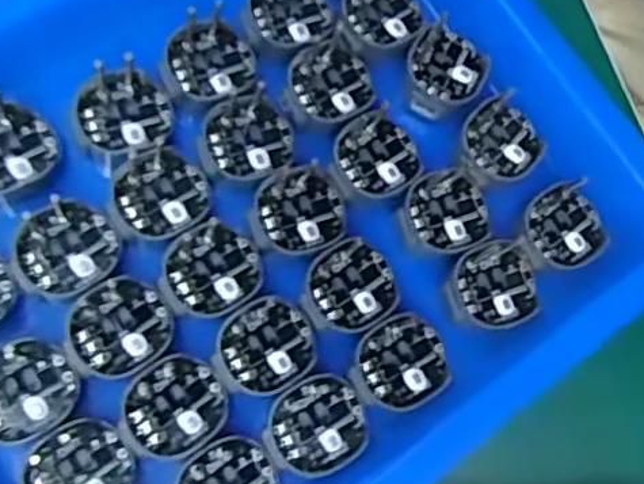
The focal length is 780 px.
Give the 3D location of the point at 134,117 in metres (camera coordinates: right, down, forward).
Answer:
(-0.055, -0.036, 0.227)

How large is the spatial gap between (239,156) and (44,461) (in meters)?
0.099

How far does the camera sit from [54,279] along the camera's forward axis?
0.214 metres

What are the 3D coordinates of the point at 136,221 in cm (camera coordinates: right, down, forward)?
(-5.3, -0.6, 22.1)

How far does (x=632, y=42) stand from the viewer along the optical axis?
339 millimetres

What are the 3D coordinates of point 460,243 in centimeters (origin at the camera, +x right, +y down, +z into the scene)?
(4.2, 0.0, 23.7)

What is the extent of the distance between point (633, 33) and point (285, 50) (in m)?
0.177

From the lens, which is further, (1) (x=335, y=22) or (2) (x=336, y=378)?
(1) (x=335, y=22)

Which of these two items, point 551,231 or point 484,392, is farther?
point 551,231

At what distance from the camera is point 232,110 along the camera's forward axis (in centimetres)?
23.3

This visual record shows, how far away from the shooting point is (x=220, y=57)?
9.32 inches

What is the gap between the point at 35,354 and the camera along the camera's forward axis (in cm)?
20.9

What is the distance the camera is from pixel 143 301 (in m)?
0.217

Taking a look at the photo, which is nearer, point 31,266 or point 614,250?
point 31,266

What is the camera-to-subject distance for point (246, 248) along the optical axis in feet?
0.741

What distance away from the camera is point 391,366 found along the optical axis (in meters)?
0.226

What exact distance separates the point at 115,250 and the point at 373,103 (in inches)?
3.51

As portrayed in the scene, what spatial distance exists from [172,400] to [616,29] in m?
0.252

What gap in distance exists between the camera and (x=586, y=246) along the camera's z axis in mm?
242

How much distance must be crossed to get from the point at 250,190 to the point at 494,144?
7.9 cm
